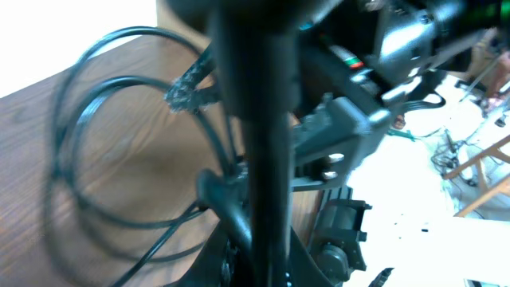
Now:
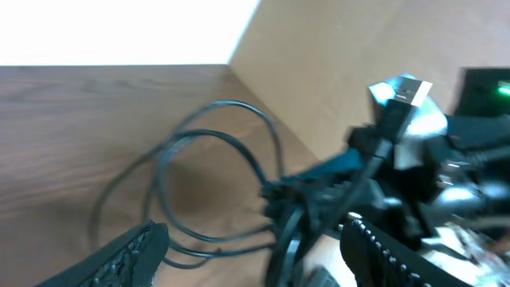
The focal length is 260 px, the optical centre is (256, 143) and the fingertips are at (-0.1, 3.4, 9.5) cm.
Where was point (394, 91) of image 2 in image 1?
out of view
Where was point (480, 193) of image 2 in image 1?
[430, 20]
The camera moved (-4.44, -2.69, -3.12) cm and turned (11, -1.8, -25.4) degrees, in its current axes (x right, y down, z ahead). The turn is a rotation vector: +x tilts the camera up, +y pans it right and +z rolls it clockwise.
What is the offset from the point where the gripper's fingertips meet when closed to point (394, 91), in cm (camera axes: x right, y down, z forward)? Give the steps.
Match in image 1: out of view, so can't triangulate
Estimated depth ≈ 14.4 cm
Right of the camera = (x − centre x) × depth ÷ focal length = (394 − 256) × 14.4 ÷ 260 = 7.6 cm
Down from the camera = (y − centre y) × depth ÷ focal length = (91 − 143) × 14.4 ÷ 260 = -2.9 cm
From the fingertips = (right, down, depth) − fingertips = (7.6, -2.9, 14.4) − (-0.1, 3.4, 9.5) = (7.7, -6.3, 4.9) cm
Between the fingers? no
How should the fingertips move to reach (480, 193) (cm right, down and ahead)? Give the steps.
Match in image 1: (430, 20)
Lens distortion: small
Without the rotation = (430, 20) rotated by (-11, 1.8, 25.4) degrees = (459, 157)
Shift in y = 157 − 193 = -36 px
Pixels from centre = 157 − 143 = 14 px
Depth = (focal length × move down − pixels from centre × move ahead) ÷ shift = (260 × (-2.69) − 14 × (-3.12)) ÷ (-36) = (-699.4 − (-43.68)) ÷ (-36) = -655.72 ÷ (-36) = 18.2 cm
Right of the camera ≈ 15.9 cm
Down from the camera ≈ 3.5 cm
From the fingertips = (right, down, depth) − fingertips = (15.9, 3.5, 18.2) − (-0.1, 3.4, 9.5) = (16.0, 0.1, 8.7) cm
Between the fingers? no
